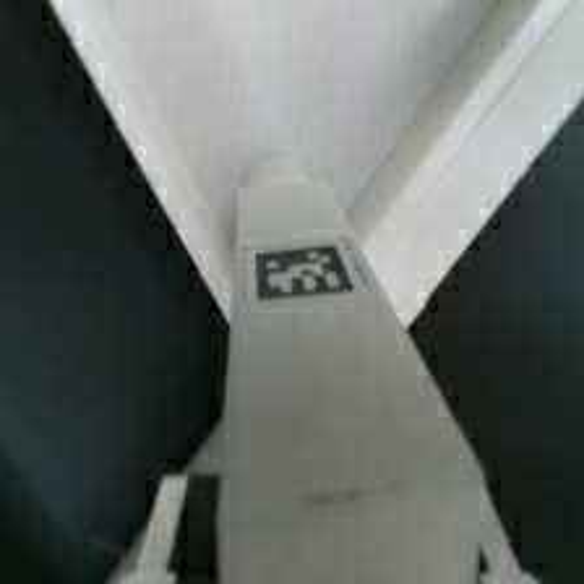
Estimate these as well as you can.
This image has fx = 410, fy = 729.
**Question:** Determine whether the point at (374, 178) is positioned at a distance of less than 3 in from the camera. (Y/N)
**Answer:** N

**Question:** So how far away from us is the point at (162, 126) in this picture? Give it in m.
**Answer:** The camera is 0.162 m from the point at (162, 126).

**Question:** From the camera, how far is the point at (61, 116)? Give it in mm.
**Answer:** Roughly 163 mm.

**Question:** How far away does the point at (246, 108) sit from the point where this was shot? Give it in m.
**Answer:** The camera is 0.171 m from the point at (246, 108).

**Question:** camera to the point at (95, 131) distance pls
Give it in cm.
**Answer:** Roughly 16.6 cm from the viewpoint.

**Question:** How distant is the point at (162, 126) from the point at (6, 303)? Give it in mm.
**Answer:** Somewhere around 82 mm.

